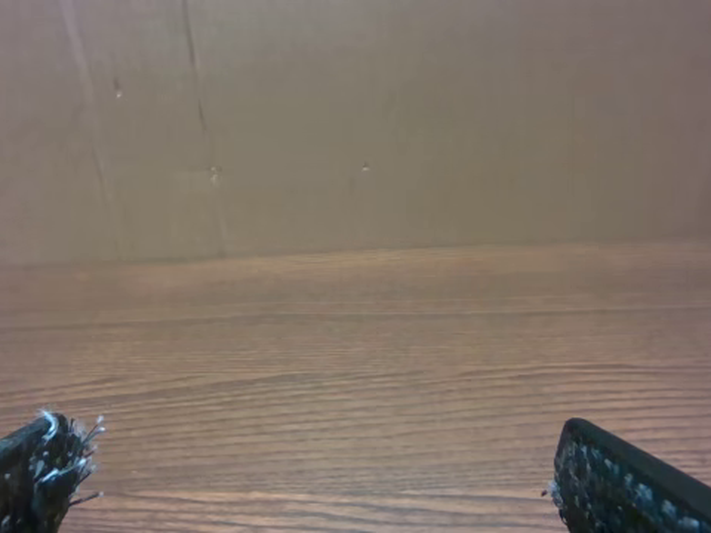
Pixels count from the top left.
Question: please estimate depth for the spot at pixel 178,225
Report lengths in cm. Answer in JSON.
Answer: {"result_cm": 63.0}

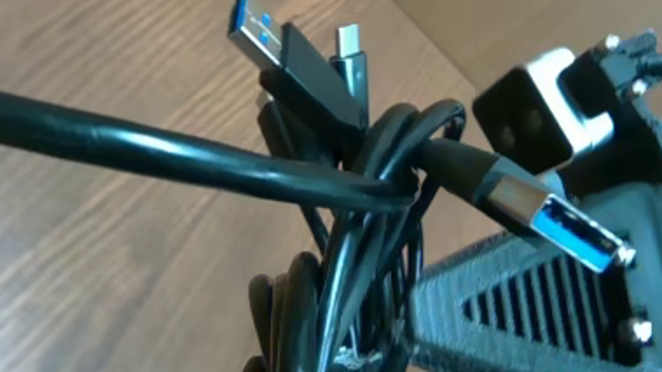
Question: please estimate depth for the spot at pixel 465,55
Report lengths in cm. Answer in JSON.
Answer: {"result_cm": 80.9}

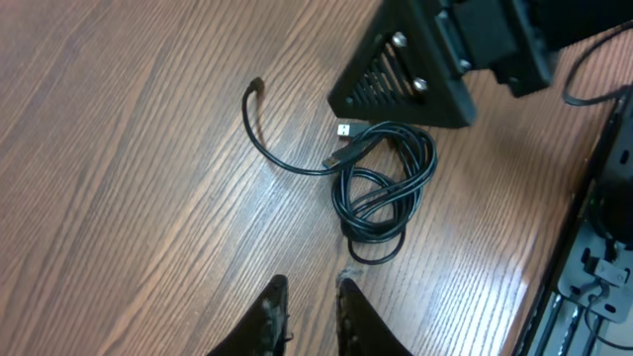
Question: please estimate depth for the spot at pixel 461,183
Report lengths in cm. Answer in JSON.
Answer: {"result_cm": 34.8}

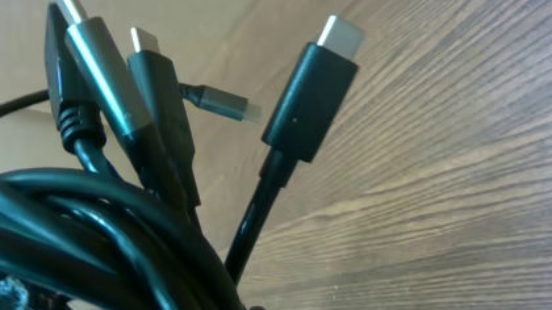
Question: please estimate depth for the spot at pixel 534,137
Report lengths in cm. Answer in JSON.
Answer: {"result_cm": 30.2}

